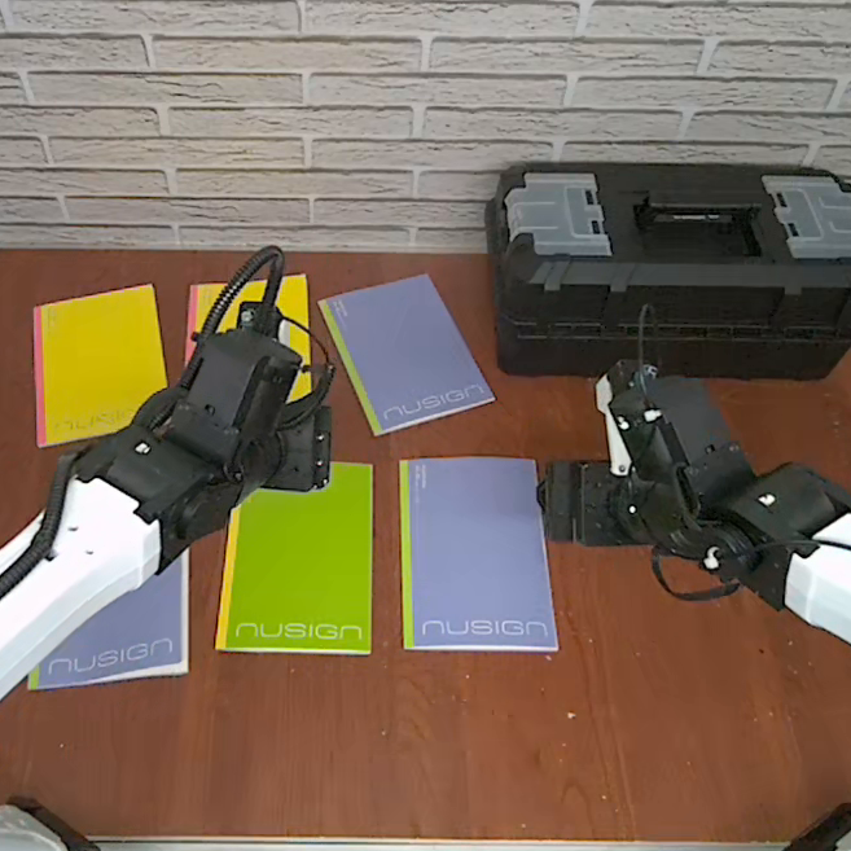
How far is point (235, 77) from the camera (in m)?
1.076
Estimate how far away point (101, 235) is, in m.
1.257
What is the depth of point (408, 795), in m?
0.818
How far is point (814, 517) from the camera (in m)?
0.568
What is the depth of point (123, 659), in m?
0.879
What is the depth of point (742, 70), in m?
1.063
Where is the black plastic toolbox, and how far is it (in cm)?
(733, 271), 98.1 cm
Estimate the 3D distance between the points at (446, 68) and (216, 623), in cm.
64.9
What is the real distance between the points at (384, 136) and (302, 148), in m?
0.102
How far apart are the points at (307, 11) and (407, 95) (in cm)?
15.6
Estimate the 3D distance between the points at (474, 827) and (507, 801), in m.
0.036
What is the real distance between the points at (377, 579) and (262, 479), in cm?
30.4
